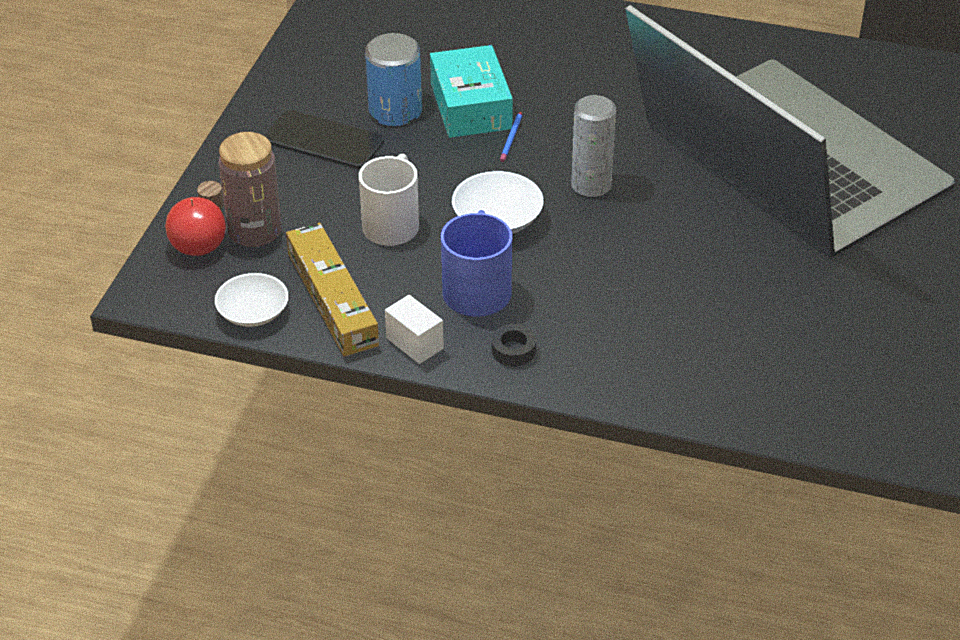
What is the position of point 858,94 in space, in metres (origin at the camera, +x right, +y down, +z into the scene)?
(0.534, -0.318, 2.532)

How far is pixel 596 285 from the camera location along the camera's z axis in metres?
2.248

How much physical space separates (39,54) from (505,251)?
2011 millimetres

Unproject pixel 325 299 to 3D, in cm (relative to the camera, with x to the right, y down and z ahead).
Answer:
(-18.7, -2.5, 217.5)

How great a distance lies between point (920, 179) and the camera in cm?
237.7

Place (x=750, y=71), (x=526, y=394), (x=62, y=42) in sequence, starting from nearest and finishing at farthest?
(x=526, y=394), (x=750, y=71), (x=62, y=42)

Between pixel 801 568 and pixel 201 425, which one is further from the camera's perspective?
pixel 201 425

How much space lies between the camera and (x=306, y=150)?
2.433 m

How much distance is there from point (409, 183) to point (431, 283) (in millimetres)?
145

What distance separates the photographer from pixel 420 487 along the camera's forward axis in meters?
2.961

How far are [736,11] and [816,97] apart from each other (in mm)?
1496

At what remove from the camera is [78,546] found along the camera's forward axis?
113.17 inches

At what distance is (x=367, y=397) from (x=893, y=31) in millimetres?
1400

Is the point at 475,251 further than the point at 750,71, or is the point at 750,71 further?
the point at 750,71

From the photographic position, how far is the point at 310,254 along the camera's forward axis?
2.234m

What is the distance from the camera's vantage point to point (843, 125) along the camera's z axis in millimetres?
2461

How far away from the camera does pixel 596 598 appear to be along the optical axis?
110.06 inches

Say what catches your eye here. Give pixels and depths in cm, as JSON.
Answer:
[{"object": "can", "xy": [593, 146], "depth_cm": 230.7}, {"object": "pen", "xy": [511, 137], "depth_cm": 245.3}]
